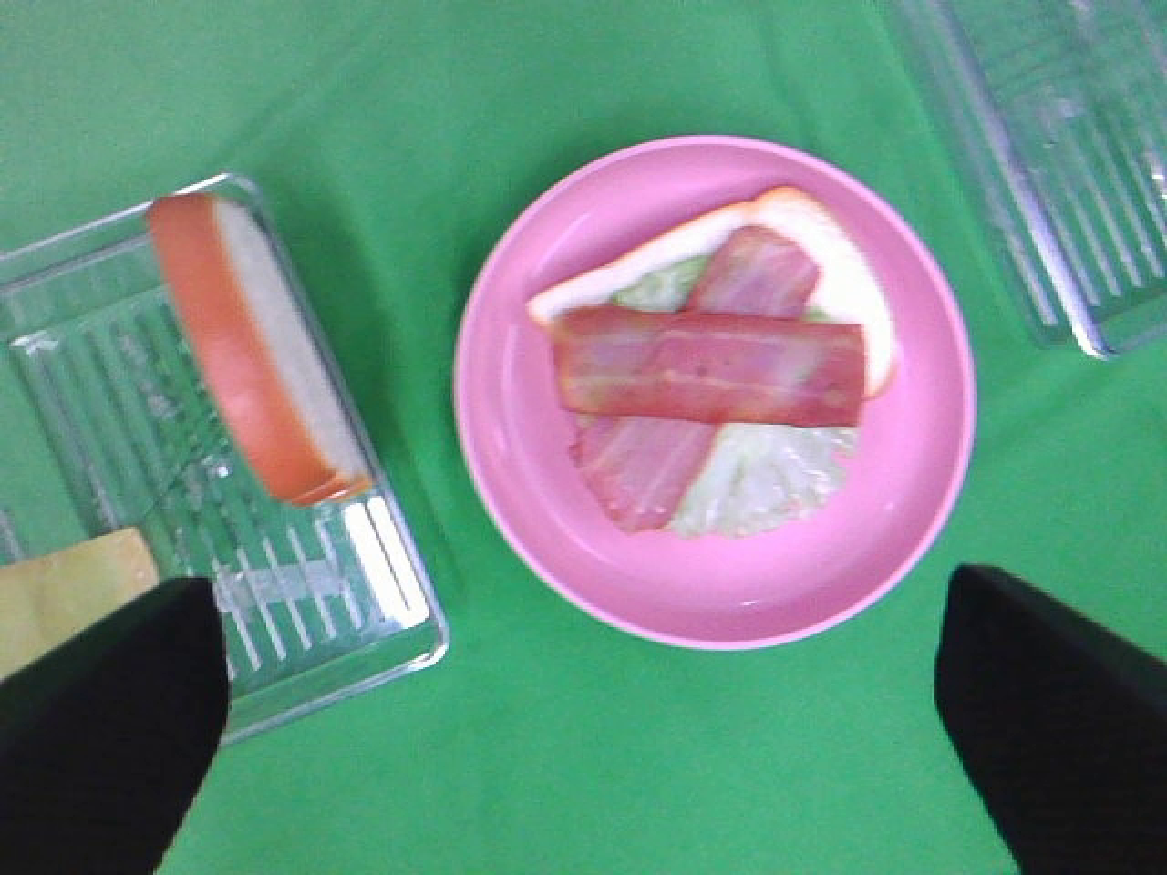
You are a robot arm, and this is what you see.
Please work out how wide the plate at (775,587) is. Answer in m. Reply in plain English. It's about 0.210 meters across.
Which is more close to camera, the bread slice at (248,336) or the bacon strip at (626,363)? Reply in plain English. The closer one is the bread slice.
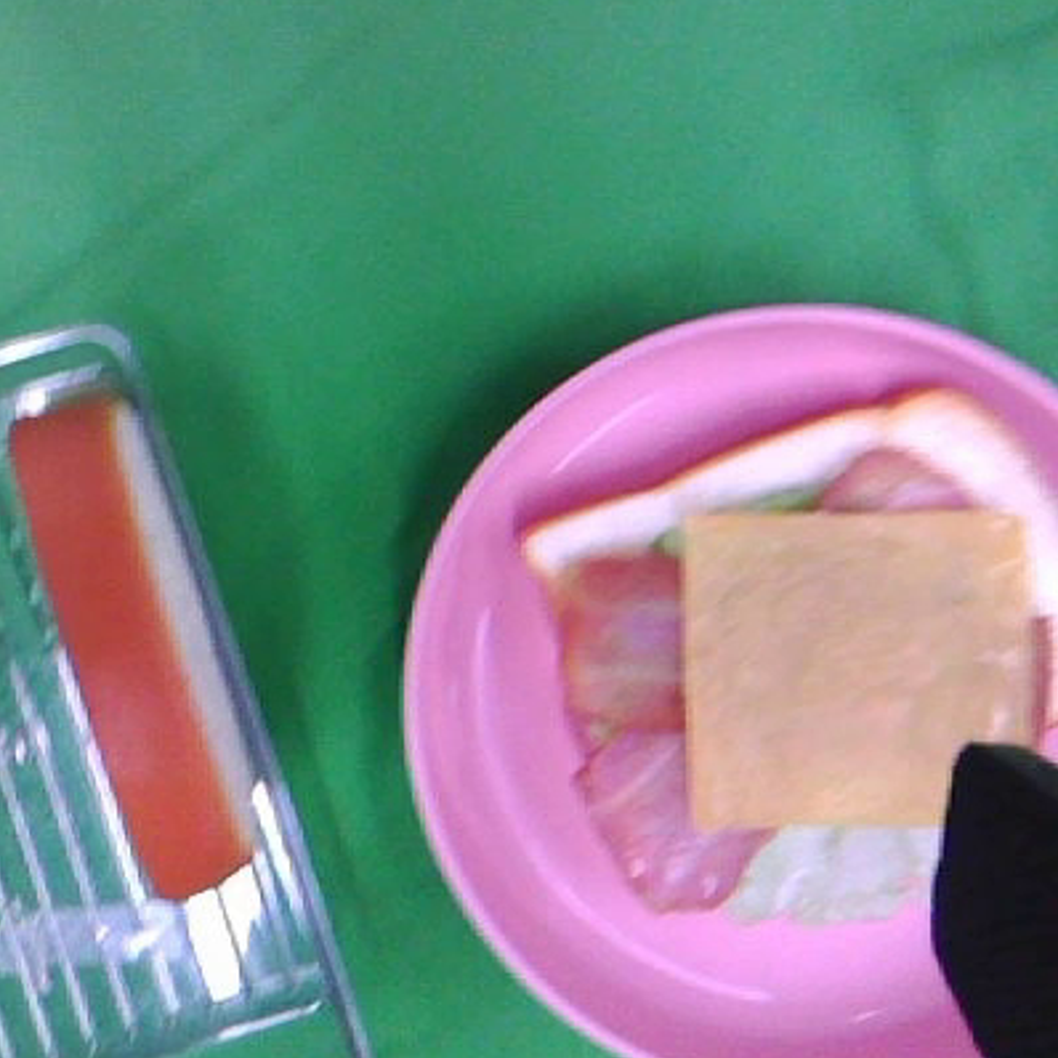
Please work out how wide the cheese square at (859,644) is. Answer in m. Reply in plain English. It's about 0.088 meters across.
